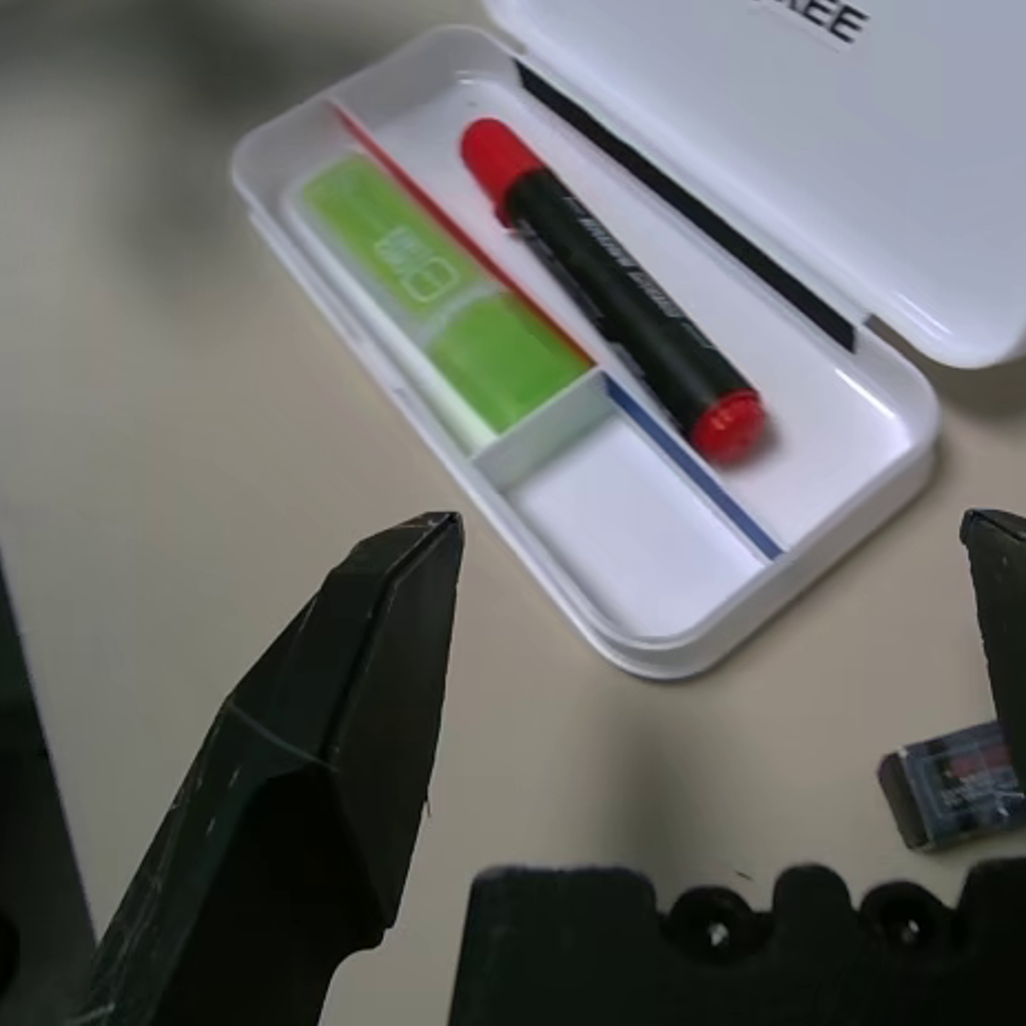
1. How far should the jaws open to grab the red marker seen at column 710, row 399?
approximately 1.6 cm
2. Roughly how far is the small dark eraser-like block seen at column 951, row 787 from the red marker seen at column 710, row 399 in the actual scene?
approximately 8.6 cm
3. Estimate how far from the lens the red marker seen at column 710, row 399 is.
approximately 18.0 cm
